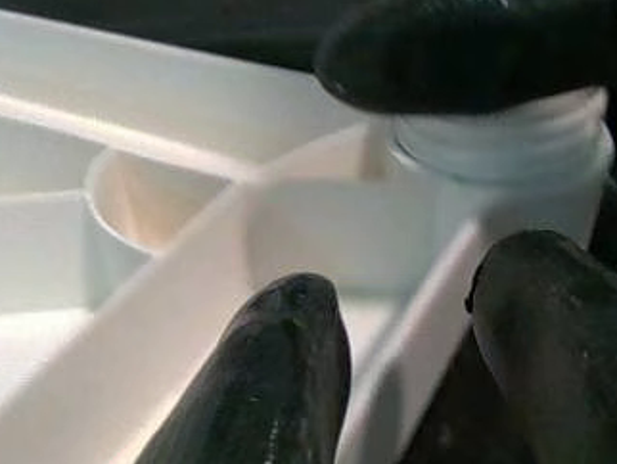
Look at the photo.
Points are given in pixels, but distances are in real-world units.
point-to-point distance the spot at [474, 96]–the spot at [188, 146] = 9.3 cm
the spot at [297, 213] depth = 16.8 cm
closer to viewer the spot at [148, 192] vs the spot at [31, 39] = the spot at [148, 192]
the spot at [0, 418] distance from lens = 12.3 cm
